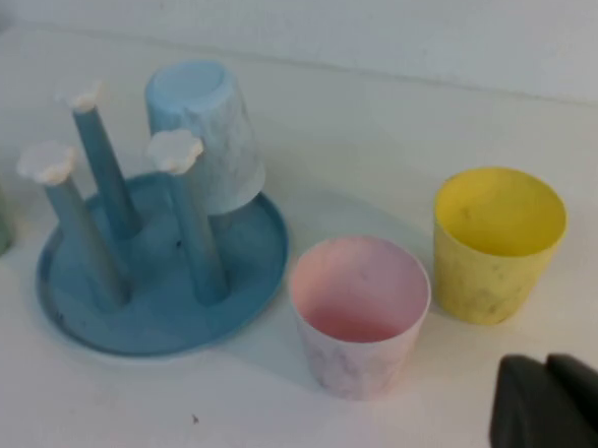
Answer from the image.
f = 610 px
Operator: In terms of distance from the camera, by what margin does the spot at 262,295 exceed the spot at 572,432?
Robot: Approximately 34.8 centimeters.
Operator: Need depth of the spot at 103,3 from the camera.
Robot: Estimated at 69.4 centimeters.
Operator: If I'm looking through this camera, how far away is the spot at 394,427?
Robot: It's 37.1 centimeters away.
Operator: How far into the scene is the spot at 394,312, counting from the camera?
Robot: About 37.2 centimeters.
Operator: From the camera, how far is the spot at 516,178?
Robot: It's 39.3 centimeters away.
Operator: Depth estimate for the spot at 537,324, please.
Robot: I'd say 41.0 centimeters.
Operator: How far is the spot at 394,312 away from the spot at 537,324?
Robot: 10.7 centimeters
